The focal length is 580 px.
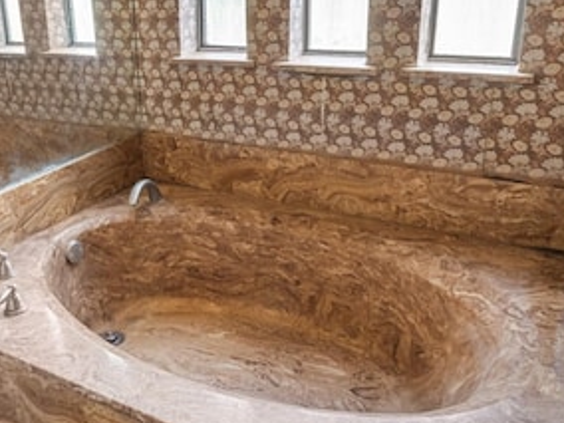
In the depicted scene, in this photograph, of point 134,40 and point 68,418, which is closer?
point 68,418

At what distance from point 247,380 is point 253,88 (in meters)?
1.08

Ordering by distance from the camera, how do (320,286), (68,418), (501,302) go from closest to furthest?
(68,418)
(501,302)
(320,286)

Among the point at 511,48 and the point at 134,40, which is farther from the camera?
the point at 134,40

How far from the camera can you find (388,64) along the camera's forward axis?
203 centimetres

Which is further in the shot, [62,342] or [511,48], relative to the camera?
[511,48]

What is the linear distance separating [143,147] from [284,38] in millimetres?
841

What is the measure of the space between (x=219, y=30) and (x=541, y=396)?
1734 mm

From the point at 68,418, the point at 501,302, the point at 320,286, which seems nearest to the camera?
the point at 68,418

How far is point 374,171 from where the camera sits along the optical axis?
2.19 m

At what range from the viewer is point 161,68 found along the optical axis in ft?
7.90

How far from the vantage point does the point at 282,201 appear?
238cm

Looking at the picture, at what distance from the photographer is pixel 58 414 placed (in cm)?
144

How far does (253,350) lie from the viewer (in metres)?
2.18

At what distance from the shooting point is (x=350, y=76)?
6.89 feet

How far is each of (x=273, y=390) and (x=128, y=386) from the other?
29.5 inches

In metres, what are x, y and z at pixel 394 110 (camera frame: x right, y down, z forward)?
(0.37, -0.36, 2.09)

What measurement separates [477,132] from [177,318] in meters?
1.29

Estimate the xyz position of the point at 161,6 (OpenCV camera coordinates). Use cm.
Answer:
(-50, -85, 230)

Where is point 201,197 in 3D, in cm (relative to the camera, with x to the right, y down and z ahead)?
(-35, -6, 244)

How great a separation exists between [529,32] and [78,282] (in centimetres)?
173

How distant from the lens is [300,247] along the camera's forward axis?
2.16m

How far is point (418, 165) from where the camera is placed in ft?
6.98
